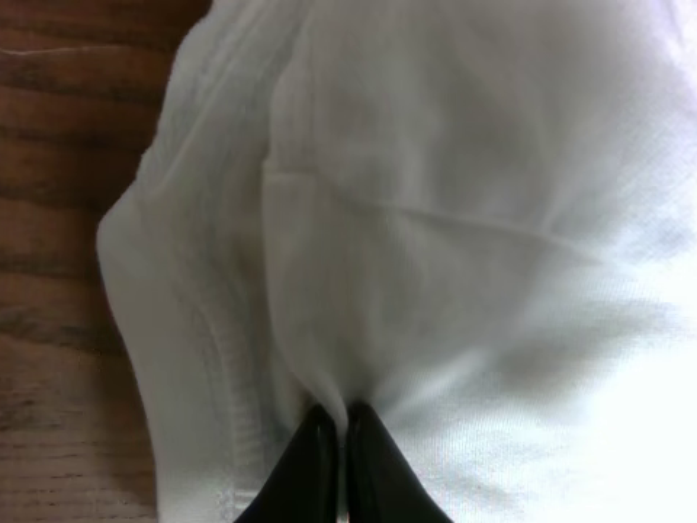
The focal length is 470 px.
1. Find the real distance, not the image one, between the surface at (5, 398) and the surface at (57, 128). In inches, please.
Roughly 2.0 inches in a straight line.
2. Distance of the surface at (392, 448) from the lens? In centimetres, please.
Somewhere near 7.3 centimetres.
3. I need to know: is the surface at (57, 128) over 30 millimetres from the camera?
yes
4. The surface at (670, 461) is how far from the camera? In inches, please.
Somewhere near 4.3 inches.
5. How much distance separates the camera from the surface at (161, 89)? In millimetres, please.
79 millimetres from the camera.
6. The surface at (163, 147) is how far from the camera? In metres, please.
It's about 0.080 metres away.
